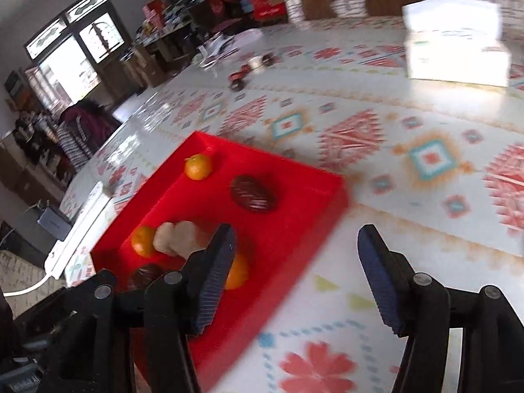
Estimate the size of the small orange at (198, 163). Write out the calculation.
Actual span: about 3.1 cm
Opposite edges: (198, 154), (198, 180)
Span in pixels = 180 - 154 = 26 px
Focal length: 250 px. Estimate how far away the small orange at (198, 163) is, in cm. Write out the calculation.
Distance = focal length * actual span / span in pixels = 250 * 3.1 / 26 = 29.8 cm
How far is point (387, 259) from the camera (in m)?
0.085
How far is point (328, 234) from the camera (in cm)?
19.5
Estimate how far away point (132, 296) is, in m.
0.065
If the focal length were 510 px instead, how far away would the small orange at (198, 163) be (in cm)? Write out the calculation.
Distance = focal length * actual span / span in pixels = 510 * 3.1 / 26 = 60.8 cm
